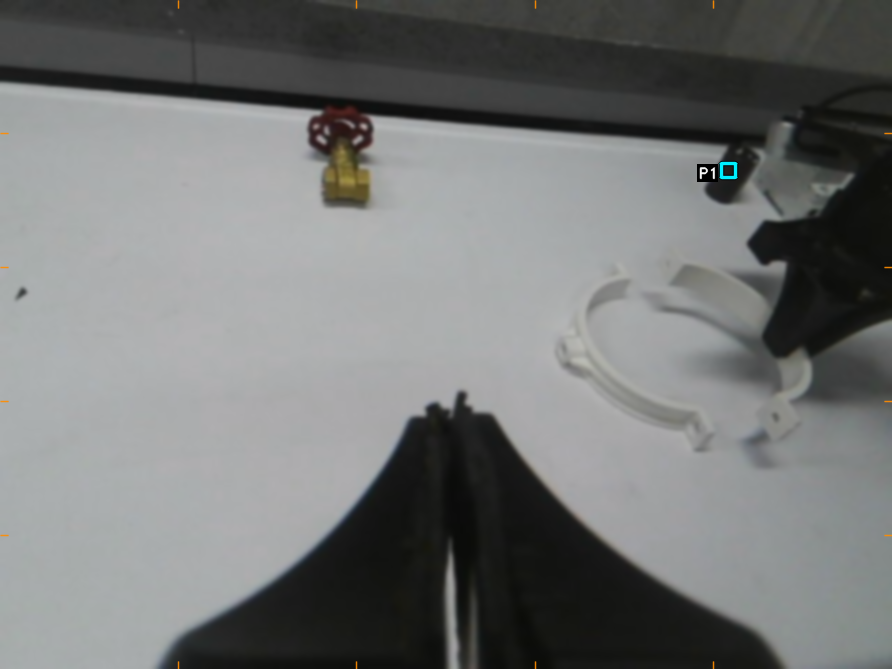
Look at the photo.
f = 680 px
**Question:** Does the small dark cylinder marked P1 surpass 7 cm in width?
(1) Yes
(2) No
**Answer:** (2)

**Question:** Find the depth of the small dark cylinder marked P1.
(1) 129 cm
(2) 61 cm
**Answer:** (2)

